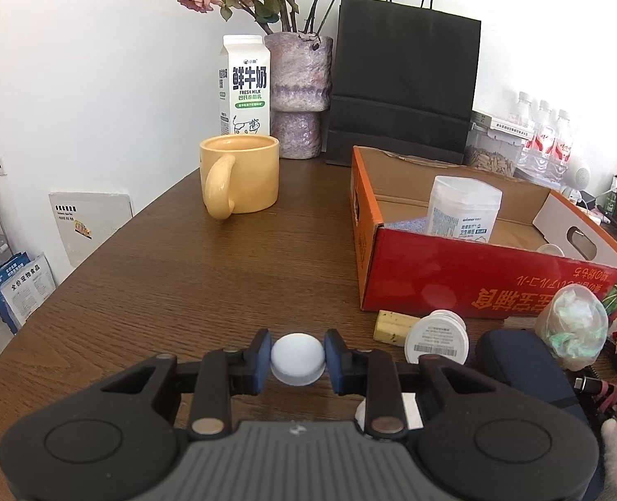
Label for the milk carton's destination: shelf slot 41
Determine the distance from the spot at <361, 76> to the plain white cap seen at <296, 359>. Reply in plain English.
Between the spot at <361, 76> and the plain white cap seen at <296, 359>, the distance is 0.501 metres.

What's the distance from my viewpoint to the plain white cap seen at <296, 359>? Reply in plain English.
The camera sees the plain white cap seen at <296, 359> at a depth of 0.124 metres.

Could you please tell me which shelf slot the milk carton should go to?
Shelf slot 41

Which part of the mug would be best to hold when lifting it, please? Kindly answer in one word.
Handle

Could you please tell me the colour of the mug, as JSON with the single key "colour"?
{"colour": "yellow"}

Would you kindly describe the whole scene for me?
A black two-fingered gripper is holding a small, round white object above a brown wooden table. On the table are a mug, a milk carton, a vase, a black bag and an open red and orange cardboard box with a white container inside. More small items are cluttered on the right, and the wall behind is white.

Could you estimate how far the spot at <445, 410> is from the camera? Reply in plain English.
From the lens, the spot at <445, 410> is about 0.061 metres away.

How far off is the spot at <524, 266> from whoever took this picture? Reply in plain English.
The camera is separated from the spot at <524, 266> by 0.187 metres.

